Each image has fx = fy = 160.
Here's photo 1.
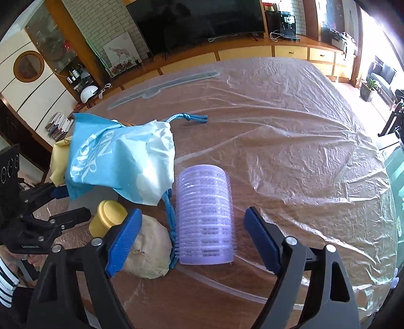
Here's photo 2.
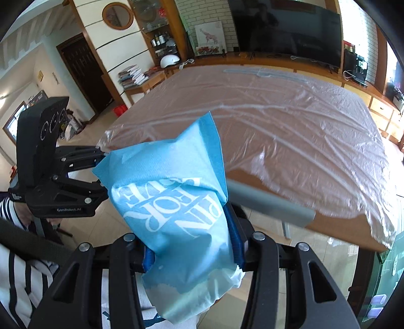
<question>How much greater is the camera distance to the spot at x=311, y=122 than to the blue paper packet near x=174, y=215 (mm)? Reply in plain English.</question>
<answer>Close to 129 millimeters.</answer>
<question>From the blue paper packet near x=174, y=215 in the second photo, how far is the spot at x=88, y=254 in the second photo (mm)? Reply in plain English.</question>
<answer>About 58 millimeters.</answer>
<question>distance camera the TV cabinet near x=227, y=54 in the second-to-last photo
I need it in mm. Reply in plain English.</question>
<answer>I'd say 1104 millimeters.</answer>
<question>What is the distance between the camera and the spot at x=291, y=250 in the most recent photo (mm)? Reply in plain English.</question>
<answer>Maybe 76 millimeters.</answer>
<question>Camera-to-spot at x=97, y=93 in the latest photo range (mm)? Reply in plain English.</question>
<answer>2479 millimeters or so.</answer>
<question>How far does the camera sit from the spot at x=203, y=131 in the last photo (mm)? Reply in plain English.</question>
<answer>I'd estimate 132 millimeters.</answer>
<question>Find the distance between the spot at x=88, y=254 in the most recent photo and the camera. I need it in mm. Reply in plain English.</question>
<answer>61 millimeters.</answer>
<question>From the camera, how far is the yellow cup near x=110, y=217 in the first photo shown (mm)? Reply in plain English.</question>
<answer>125 millimeters.</answer>
